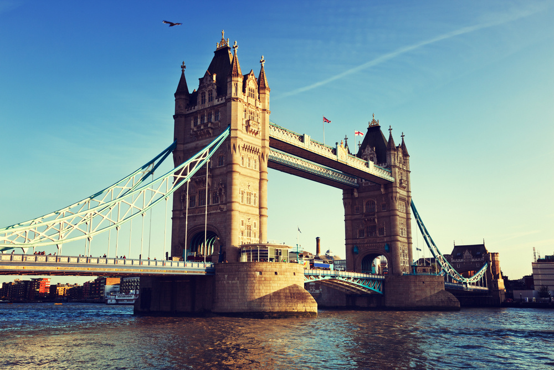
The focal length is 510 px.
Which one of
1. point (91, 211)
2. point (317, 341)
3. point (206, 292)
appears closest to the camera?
point (317, 341)

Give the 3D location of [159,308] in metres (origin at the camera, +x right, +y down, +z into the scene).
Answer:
(-14.05, 14.68, 60.44)

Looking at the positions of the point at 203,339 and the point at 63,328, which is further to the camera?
the point at 63,328

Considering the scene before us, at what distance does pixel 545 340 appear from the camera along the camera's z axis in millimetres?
40562

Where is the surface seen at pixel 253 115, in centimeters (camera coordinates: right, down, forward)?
(-301, -886, 6475)

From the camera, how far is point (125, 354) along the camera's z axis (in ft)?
99.2

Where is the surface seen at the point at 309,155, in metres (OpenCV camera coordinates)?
(4.83, -4.39, 74.25)

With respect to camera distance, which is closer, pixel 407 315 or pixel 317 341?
pixel 317 341

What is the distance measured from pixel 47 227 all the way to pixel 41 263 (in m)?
5.40

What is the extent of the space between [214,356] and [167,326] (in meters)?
17.3

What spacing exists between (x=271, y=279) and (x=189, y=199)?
1707cm

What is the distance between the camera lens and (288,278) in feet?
187

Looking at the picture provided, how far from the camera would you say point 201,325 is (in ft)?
149

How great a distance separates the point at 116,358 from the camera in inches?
1133

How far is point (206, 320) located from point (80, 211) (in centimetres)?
1615

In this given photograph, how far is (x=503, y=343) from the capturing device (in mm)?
38344

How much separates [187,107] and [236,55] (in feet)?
31.6

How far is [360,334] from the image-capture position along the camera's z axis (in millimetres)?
42312

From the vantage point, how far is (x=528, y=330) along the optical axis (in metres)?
48.7

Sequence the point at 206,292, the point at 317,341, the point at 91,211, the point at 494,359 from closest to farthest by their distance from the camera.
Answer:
1. the point at 494,359
2. the point at 317,341
3. the point at 91,211
4. the point at 206,292

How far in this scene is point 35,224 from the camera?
45031 mm

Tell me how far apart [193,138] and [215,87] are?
7104 millimetres

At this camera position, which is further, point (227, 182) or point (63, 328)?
point (227, 182)
